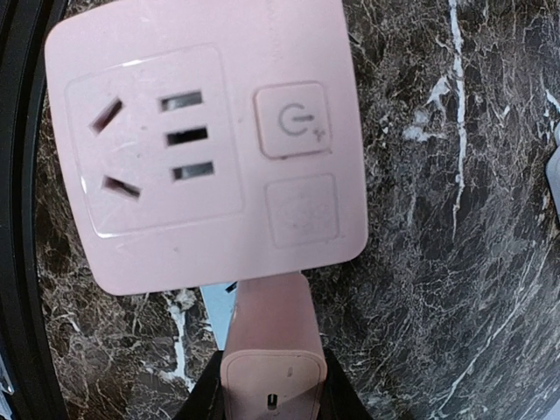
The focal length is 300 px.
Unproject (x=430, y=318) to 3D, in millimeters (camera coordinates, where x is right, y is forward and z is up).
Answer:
(107, 173, -73)

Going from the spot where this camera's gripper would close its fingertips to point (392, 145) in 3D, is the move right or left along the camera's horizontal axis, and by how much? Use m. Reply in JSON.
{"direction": "right", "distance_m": 0.060}

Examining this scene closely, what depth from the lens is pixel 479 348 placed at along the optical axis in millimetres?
190

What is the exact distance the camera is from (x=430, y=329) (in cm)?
17.6

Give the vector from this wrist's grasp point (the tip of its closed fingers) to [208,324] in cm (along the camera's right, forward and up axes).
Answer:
(-3.6, 6.5, -1.2)

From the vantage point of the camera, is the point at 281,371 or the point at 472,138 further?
the point at 472,138

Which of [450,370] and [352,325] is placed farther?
[450,370]

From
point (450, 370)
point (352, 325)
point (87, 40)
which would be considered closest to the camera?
point (87, 40)

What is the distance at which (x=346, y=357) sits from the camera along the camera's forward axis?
0.175 m

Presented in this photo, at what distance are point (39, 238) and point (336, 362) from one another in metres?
0.166

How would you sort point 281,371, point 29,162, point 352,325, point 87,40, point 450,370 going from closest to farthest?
1. point 87,40
2. point 281,371
3. point 29,162
4. point 352,325
5. point 450,370

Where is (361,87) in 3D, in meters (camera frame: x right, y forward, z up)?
(0.043, 0.132, 0.059)

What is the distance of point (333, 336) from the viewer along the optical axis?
0.169m

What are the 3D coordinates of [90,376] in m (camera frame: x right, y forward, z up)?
(-0.130, 0.166, -0.119)

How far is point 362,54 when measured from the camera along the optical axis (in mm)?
127

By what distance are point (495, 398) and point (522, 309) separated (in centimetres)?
13.3

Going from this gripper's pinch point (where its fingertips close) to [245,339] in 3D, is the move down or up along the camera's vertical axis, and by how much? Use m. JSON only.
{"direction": "up", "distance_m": 0.019}

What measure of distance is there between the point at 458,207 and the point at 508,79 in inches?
3.57

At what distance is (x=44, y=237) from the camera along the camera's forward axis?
0.137 meters

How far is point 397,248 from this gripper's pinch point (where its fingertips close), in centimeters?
9.8

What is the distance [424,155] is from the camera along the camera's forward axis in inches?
5.62

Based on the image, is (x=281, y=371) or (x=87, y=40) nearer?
(x=87, y=40)

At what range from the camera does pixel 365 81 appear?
5.15 inches

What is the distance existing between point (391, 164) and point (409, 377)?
0.163 metres

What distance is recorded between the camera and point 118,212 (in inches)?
2.06

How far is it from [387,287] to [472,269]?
6.7 centimetres

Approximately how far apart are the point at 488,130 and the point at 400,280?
4.14 inches
